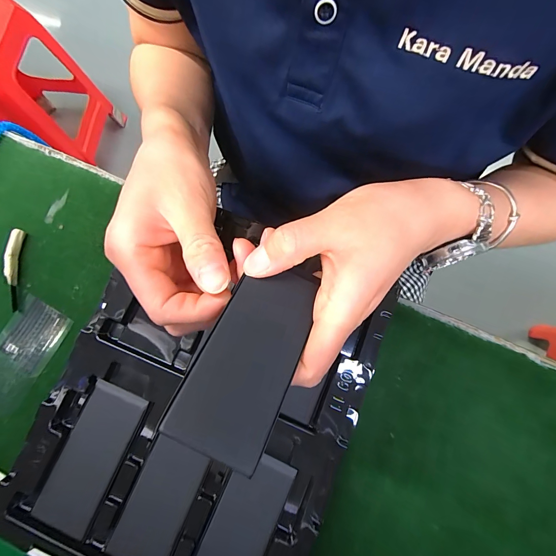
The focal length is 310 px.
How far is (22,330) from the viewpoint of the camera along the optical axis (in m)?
0.31

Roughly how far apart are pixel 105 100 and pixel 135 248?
4.163ft

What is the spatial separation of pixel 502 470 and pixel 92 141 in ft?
4.40

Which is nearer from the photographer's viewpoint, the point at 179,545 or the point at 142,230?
the point at 142,230

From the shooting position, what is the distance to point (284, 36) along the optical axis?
18.6 cm

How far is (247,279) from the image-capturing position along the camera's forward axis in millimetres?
164

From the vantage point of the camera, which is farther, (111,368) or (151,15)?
(151,15)

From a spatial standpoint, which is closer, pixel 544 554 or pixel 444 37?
pixel 444 37

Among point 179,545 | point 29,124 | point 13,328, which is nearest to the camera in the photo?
point 179,545

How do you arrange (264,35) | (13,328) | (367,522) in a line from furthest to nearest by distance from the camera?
(13,328) > (367,522) > (264,35)

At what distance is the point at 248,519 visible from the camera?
21.6 cm

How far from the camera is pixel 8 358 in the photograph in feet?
0.99

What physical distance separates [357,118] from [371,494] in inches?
11.92

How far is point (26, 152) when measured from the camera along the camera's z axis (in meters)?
0.36

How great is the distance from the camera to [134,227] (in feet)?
0.53

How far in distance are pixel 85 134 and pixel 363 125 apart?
3.858 feet

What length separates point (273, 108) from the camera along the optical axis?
222 millimetres

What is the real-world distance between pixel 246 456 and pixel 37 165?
40.4 centimetres

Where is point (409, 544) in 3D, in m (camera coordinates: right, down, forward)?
(0.111, 0.226, 0.264)

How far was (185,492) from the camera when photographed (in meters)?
0.22

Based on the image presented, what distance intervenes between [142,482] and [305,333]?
0.17 metres

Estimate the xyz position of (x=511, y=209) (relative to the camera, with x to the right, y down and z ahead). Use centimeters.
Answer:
(16.8, -4.9, 22.3)

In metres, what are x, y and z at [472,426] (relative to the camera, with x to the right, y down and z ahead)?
(0.177, 0.136, 0.284)
